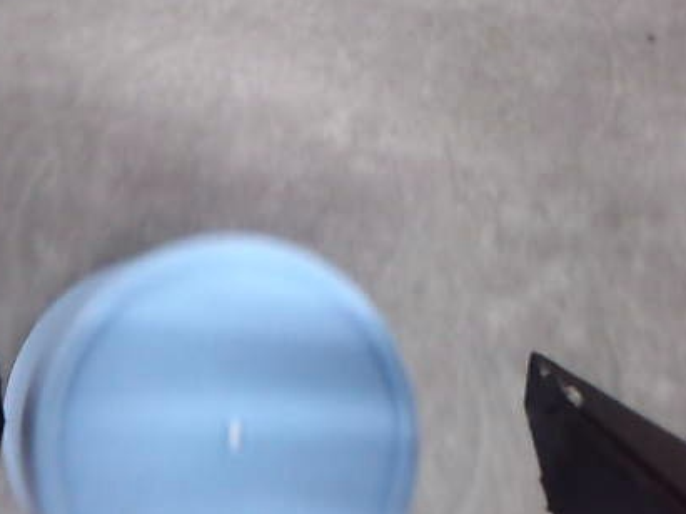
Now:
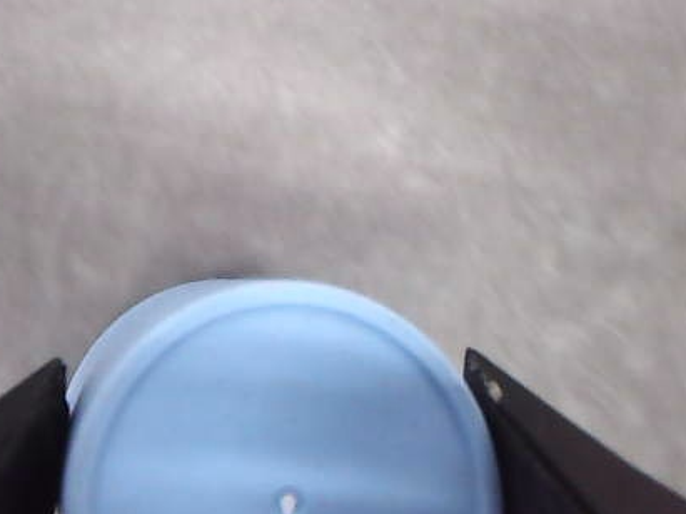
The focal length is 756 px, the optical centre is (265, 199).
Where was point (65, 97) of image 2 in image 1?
[27, 84]
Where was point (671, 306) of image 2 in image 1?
[600, 277]
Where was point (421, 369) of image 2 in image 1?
[353, 321]
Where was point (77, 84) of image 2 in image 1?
[39, 72]
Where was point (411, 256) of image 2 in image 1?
[358, 233]
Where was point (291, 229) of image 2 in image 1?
[245, 209]
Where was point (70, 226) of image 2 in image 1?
[34, 207]
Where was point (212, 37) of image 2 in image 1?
[169, 27]
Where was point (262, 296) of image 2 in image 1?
[205, 258]
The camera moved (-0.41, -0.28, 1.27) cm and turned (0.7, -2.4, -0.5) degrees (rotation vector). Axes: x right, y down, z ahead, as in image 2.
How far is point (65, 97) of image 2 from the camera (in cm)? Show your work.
Match in image 1: (27, 84)
Lens distortion: small
With the camera's turn undone = (27, 84) rotated by (-0.7, 2.4, 0.5) degrees = (63, 93)
Parallax in y = 93 - 97 = -4 px, too small to triangulate
Depth by eye ≈ 21.9 cm
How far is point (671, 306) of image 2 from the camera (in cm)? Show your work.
Match in image 1: (600, 277)
Lens distortion: small
With the camera's turn undone = (600, 277) rotated by (-0.7, 2.4, 0.5) degrees = (638, 291)
Parallax in x = 638 - 671 = -33 px
Pixels from centre = 638 - 265 = 373 px
Depth = (focal length · move right - pixels from centre · move ahead) / parallax = (756 · (-0.41) - 373 · 1.27) / (-33) = (-309.96 - 473.71) / (-33) = -783.67 / (-33) = 23.7 cm
